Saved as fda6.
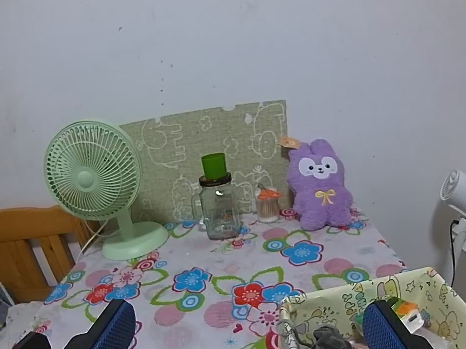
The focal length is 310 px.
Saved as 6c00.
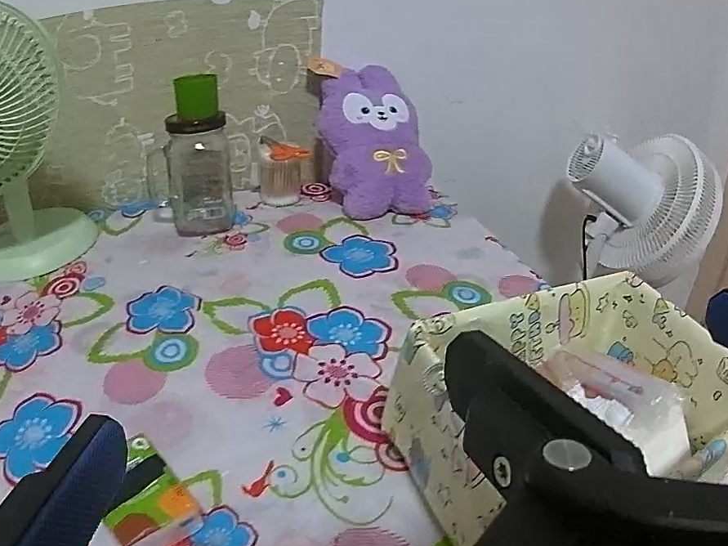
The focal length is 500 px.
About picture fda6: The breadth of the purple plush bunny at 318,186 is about 13.0 cm.
